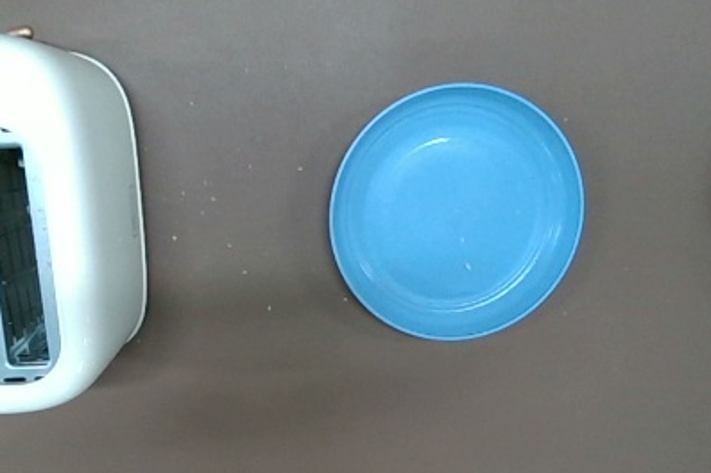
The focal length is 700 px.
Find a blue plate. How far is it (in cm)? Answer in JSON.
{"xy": [457, 190], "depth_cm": 55.1}
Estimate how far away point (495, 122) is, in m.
0.54
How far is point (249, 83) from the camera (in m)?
0.53
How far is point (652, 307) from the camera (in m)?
0.58
